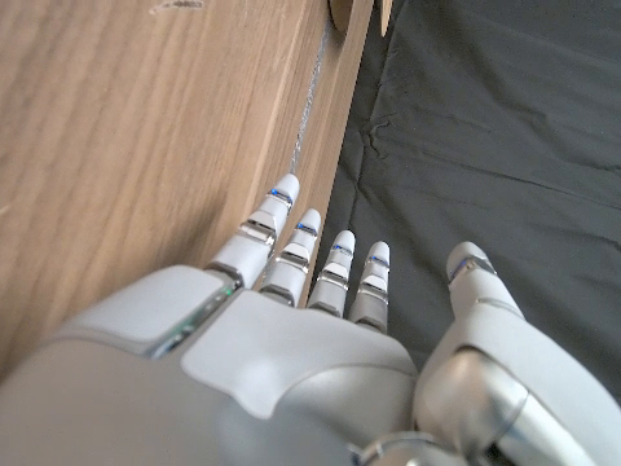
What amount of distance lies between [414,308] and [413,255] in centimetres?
9.6

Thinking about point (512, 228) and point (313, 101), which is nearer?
point (313, 101)

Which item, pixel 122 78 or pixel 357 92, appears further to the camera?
pixel 357 92

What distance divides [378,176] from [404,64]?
276mm

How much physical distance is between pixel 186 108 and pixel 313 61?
23.3cm

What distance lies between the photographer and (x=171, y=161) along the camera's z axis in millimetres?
154

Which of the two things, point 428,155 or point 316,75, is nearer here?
point 316,75

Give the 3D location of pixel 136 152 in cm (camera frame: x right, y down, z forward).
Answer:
(-7.3, -3.1, 13.4)

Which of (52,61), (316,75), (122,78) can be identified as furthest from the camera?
(316,75)

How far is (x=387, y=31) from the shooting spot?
2.278 ft

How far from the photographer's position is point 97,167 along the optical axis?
11.9 cm

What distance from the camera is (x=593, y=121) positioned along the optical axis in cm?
58.6

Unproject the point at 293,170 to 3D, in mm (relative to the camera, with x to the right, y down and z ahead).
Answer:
(-18, -66, 337)

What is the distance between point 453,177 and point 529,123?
22.4 centimetres

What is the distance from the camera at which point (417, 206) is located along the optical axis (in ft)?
1.887

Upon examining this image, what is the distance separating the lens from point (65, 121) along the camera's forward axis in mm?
107

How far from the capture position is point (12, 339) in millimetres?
102

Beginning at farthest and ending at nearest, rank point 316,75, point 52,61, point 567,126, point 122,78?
point 567,126 → point 316,75 → point 122,78 → point 52,61

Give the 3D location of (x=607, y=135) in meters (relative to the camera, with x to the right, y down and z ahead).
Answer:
(0.671, -0.205, 0.576)

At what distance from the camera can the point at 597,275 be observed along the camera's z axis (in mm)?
504

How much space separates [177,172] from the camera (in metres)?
0.160

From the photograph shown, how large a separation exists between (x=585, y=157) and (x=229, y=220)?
30.12 inches

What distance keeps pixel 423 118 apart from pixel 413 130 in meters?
0.037
